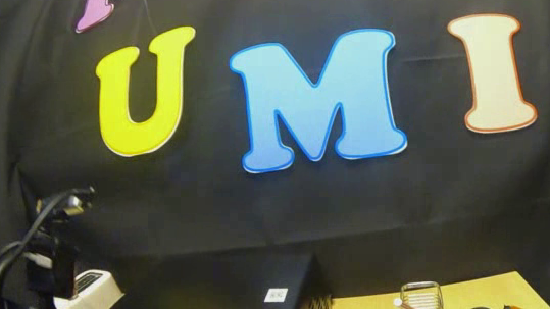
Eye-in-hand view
Q1. what depth is the oven at (215, 305) at
In millimetres, please. Just the number.
A1. 445

Q2. Compute the norm of the vector from the oven at (215, 305) to the spot at pixel (249, 32). In millimetres, please. Just the number.
A2. 601

Q3. How much distance separates the camera from the spot at pixel (254, 23) in millimetres? Just the number.
A3. 687

Q4. For this image, determine the depth of the spot at pixel (494, 269). In millimetres, please. Just the number.
A4. 574

Q5. Would the spot at pixel (249, 32) be more than 450 millimetres from the camera in this shot? Yes or no?
A5. yes

Q6. Estimate the camera's range to the spot at pixel (381, 163). In millimetres, please. Just the number.
A6. 632

